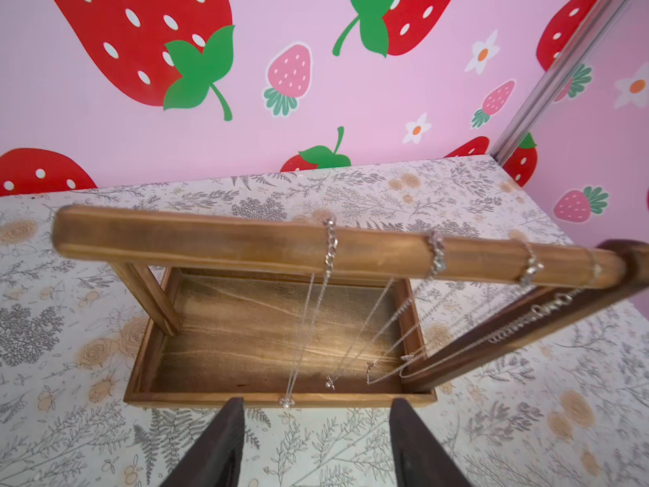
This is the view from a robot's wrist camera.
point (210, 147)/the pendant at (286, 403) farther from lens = point (210, 147)
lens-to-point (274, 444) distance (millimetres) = 264
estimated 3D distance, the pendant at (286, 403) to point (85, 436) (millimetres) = 186
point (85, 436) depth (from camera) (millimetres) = 246
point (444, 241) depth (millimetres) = 110
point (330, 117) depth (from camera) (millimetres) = 480
